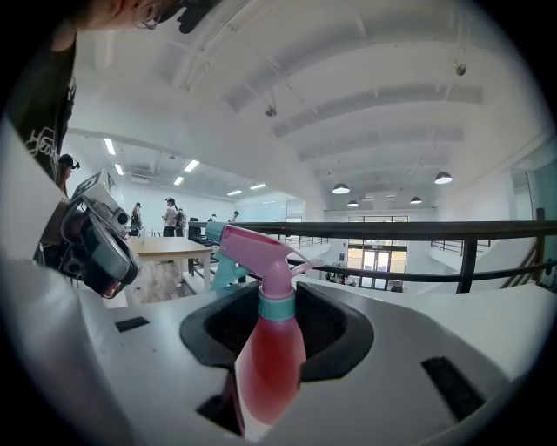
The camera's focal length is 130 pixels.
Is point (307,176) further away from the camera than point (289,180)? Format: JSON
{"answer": true}
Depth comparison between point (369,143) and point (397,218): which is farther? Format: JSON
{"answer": "point (397,218)"}
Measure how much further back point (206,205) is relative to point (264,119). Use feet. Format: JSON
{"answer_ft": 11.1}
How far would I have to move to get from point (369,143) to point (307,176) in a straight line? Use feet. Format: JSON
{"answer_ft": 9.1}
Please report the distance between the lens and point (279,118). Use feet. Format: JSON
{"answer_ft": 9.9}
